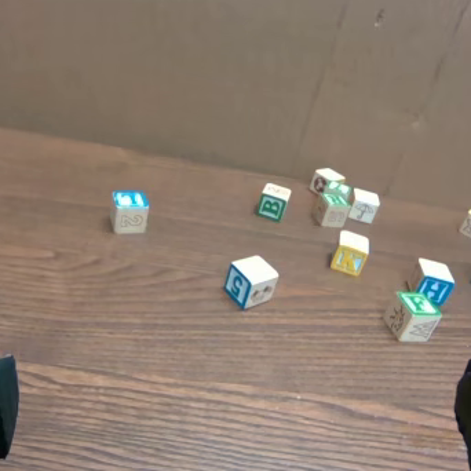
> What's the actual width across the blue-faced cube located at (252, 277)? In centimeters, please. Answer in a sentence.
The blue-faced cube located at (252, 277) is roughly 4.5 cm across.
> the green-faced cube located at (411, 317) how wide
In centimeters, please. Answer in a sentence.
A grasp on the green-faced cube located at (411, 317) requires a jaw opening of about 3.9 cm.
> Tell me the distance from the viewpoint to the blue-faced cube located at (252, 277). In centimeters, please. Answer in a sentence.
The camera is separated from the blue-faced cube located at (252, 277) by 36.6 cm.
